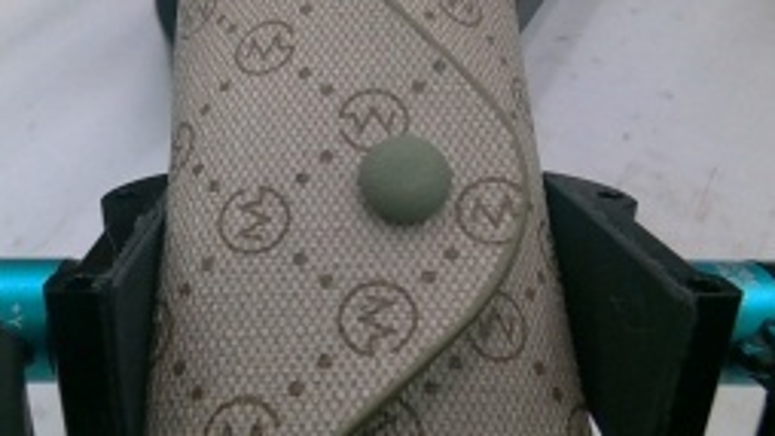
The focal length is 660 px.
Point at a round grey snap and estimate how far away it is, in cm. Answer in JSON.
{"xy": [404, 178], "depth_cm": 7.4}
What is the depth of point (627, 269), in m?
0.08
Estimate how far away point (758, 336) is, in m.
0.08
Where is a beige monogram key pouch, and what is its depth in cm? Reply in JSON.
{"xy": [358, 230], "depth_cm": 7.5}
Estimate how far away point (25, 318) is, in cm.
7.7
